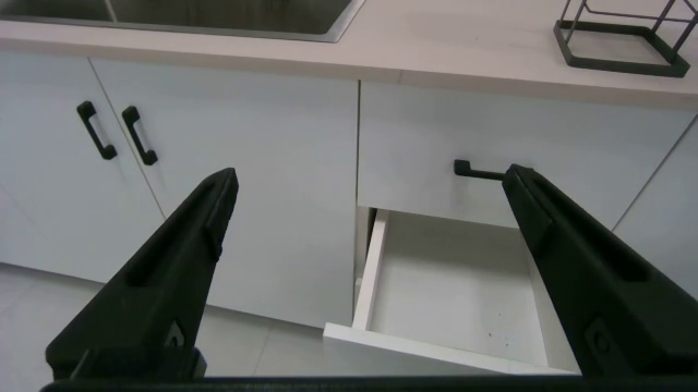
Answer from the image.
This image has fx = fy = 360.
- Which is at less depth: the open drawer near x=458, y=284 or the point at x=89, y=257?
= open drawer near x=458, y=284
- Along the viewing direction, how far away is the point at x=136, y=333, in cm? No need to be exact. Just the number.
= 7
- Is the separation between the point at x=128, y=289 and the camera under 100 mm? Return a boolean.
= True
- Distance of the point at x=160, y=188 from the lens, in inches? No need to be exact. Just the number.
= 25
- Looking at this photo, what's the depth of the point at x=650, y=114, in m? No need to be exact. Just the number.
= 0.39
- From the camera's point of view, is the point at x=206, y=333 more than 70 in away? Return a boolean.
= False
